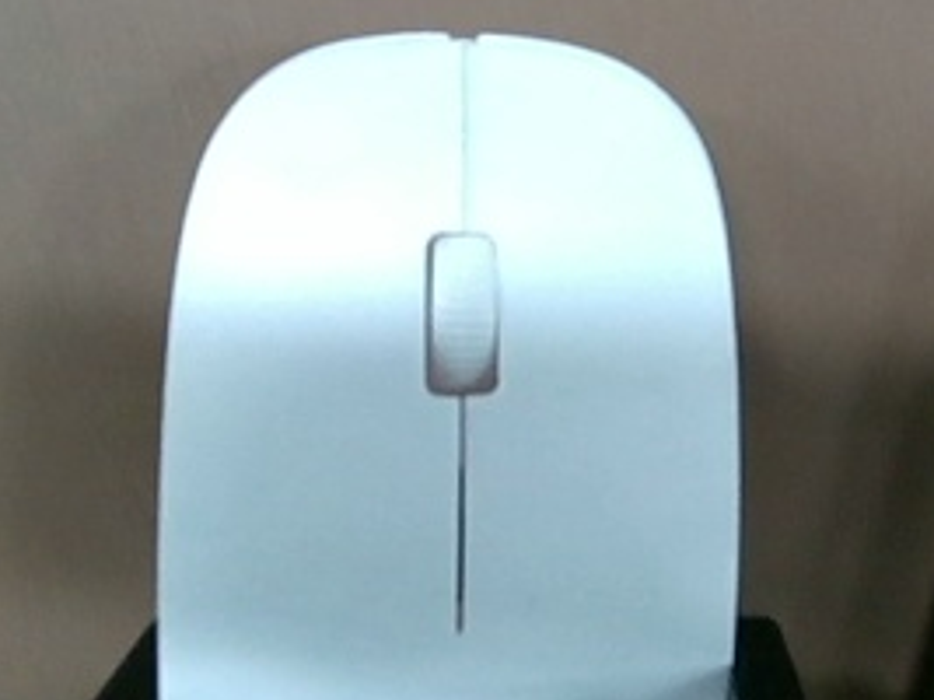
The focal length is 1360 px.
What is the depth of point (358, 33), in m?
0.158
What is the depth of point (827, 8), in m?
0.165
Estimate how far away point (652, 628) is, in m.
0.129
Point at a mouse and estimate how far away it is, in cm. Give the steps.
Pixel: (449, 414)
Edges: (159, 516), (736, 516)
Size in the image = 736 - 159 = 577 px
True size: about 5.4 cm
Depth = focal length * true size / size in the image = 1360 * 5.4 / 577 = 12.7 cm
